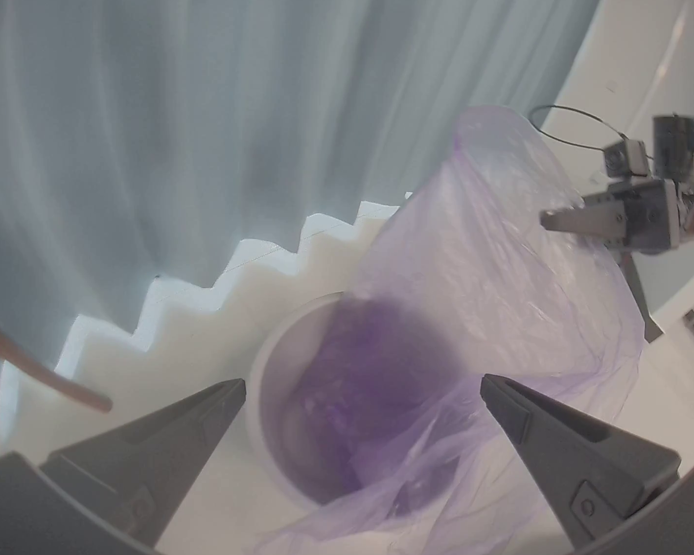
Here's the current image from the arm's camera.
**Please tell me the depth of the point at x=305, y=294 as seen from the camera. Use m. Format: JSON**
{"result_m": 0.557}

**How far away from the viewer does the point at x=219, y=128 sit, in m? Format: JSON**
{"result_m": 0.307}

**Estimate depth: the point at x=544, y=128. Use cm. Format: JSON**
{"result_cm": 138.5}

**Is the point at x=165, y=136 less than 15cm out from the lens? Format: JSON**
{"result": false}

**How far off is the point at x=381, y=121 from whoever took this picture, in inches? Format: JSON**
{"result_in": 19.0}

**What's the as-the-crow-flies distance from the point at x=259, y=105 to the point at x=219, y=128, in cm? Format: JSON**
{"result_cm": 8.7}

